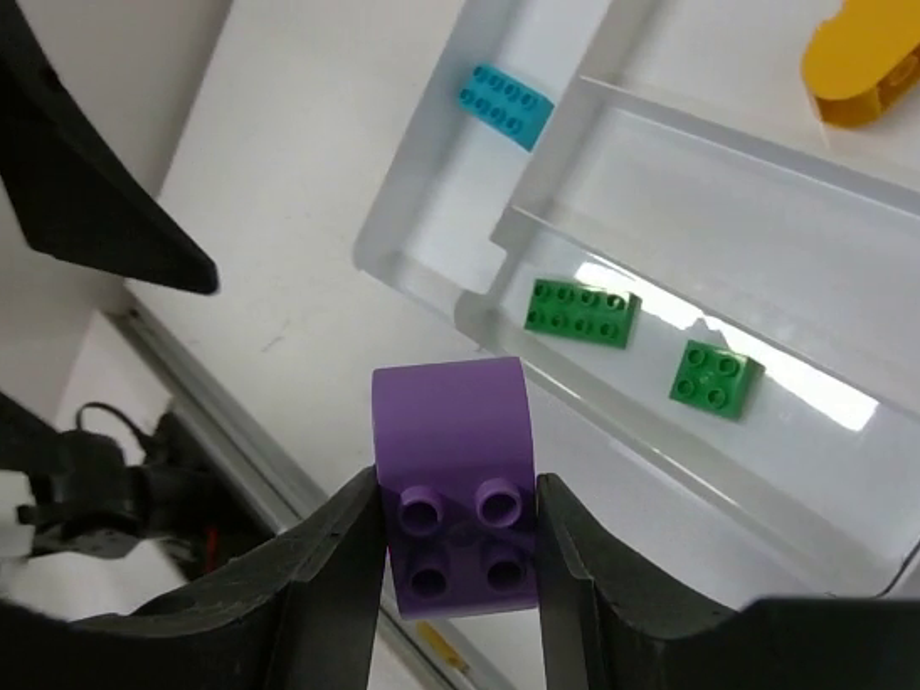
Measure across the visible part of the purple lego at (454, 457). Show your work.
Physical span ~ 5.5 cm
Edges: (446, 364), (468, 615)
Span in the image = sqrt((468 - 446)**2 + (615 - 364)**2) = 252 px
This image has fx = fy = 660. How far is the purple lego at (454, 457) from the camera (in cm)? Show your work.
Distance from the camera = focal length * physical span / span in the image = 660 * 5.5 / 252 = 14.4 cm
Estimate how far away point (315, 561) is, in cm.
9.0
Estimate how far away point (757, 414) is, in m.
0.327
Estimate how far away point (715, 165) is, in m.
0.350
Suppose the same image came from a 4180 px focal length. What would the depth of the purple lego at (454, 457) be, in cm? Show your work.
Distance from the camera = focal length * physical span / span in the image = 4180 * 5.5 / 252 = 91.2 cm
